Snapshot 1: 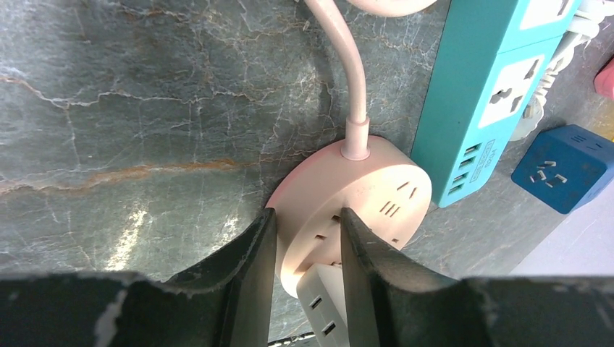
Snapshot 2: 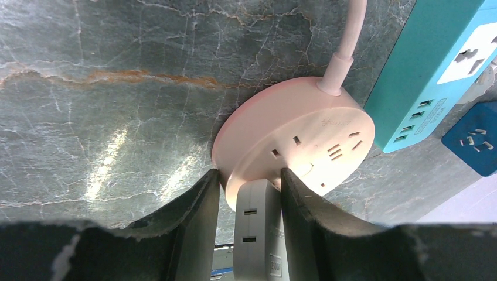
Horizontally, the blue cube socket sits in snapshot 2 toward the right.
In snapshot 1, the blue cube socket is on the right.
